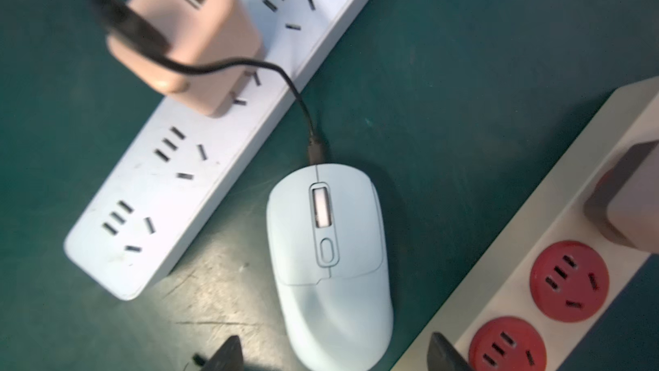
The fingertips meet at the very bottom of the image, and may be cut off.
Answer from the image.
Query: Quick sanity check: is the long white power strip at 218,148 closer than 9.6 inches to the end effector tips?
Result: Yep
Query: Quick sanity check: is the pink cube charger at 187,38 closer than 2.4 inches to the end effector tips?
Result: Nope
Query: Quick sanity check: is the pale blue plastic computer mouse at 329,270 closer than 3.8 inches to the end effector tips?
Result: Yep
